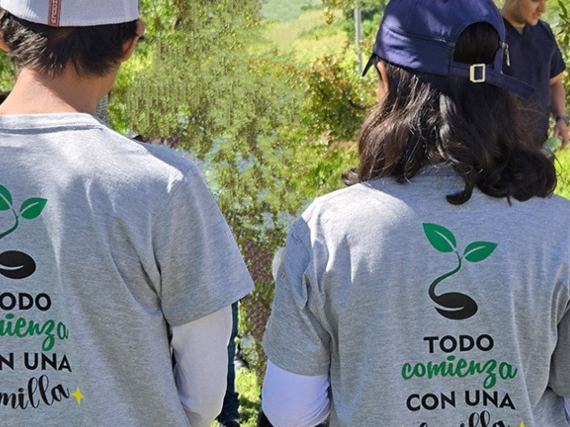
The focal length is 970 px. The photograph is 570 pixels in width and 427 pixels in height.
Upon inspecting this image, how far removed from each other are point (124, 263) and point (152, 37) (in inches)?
234

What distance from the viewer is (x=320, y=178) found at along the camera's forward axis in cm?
552

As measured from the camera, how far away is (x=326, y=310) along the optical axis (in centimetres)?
157

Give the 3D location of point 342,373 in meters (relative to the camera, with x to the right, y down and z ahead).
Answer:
(0.09, 0.26, 1.60)

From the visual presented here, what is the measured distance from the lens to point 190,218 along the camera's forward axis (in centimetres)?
153

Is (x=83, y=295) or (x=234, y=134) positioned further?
(x=234, y=134)

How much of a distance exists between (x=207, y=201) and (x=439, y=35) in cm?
45

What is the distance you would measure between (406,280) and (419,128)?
242 millimetres

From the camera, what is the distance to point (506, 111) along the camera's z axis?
1589 millimetres

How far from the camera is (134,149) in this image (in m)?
1.53

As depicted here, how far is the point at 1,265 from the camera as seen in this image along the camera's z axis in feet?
4.98

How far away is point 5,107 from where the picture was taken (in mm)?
1589

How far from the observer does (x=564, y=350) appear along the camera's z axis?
62.9 inches

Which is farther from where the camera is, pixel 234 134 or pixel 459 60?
pixel 234 134

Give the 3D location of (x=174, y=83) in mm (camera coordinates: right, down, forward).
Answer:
(-564, -663, 5017)

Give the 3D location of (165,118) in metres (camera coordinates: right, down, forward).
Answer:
(-0.62, -0.48, 5.02)

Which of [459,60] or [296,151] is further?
[296,151]

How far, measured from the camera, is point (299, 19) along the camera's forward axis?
24.8ft

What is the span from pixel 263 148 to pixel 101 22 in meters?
3.43

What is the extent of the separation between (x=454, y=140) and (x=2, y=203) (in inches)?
27.9

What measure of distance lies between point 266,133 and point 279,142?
0.08 metres
